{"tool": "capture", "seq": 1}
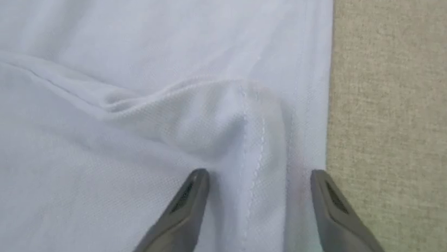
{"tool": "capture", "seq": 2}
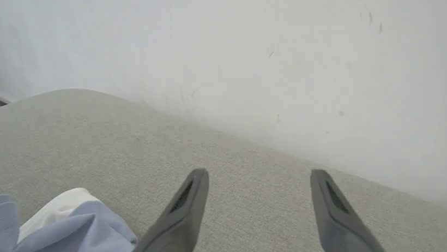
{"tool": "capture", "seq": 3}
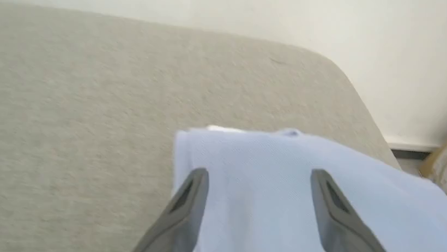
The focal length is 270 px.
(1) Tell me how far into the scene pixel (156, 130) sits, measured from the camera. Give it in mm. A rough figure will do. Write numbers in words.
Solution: two hundred fifteen millimetres
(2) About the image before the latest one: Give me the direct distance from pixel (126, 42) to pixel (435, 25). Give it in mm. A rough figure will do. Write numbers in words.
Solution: six hundred seventy-three millimetres
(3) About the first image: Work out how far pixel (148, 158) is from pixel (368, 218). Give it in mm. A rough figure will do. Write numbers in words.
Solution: ninety-one millimetres
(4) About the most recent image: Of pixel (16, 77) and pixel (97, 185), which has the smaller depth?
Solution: pixel (97, 185)
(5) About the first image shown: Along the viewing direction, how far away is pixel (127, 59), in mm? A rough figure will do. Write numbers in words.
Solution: one hundred thirty-nine millimetres
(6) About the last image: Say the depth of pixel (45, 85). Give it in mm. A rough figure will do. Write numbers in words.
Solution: two hundred thirty-five millimetres
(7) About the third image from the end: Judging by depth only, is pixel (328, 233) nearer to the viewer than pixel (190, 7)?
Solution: yes
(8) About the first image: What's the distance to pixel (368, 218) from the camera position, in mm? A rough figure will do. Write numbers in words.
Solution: ninety-six millimetres
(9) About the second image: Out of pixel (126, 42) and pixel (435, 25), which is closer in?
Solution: pixel (435, 25)
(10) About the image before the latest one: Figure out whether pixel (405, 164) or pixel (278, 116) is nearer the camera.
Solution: pixel (405, 164)
